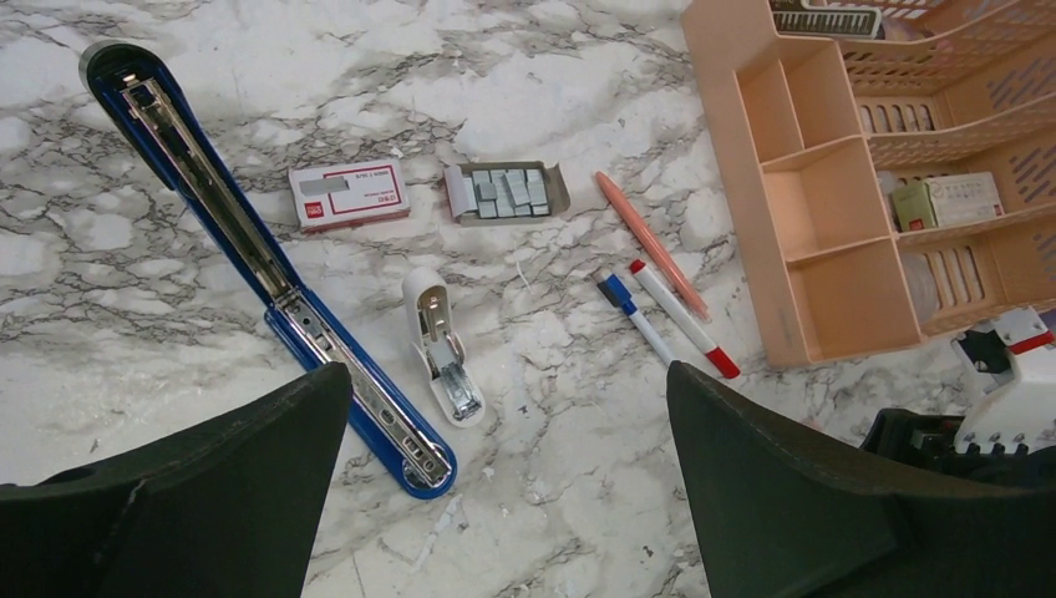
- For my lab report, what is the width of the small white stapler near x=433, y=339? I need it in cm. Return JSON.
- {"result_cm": 2.8}
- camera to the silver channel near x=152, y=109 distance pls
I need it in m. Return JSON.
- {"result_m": 0.211}
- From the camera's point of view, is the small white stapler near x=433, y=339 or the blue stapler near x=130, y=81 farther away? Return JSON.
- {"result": "small white stapler"}
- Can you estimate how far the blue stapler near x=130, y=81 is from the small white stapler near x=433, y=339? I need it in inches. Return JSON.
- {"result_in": 7.4}
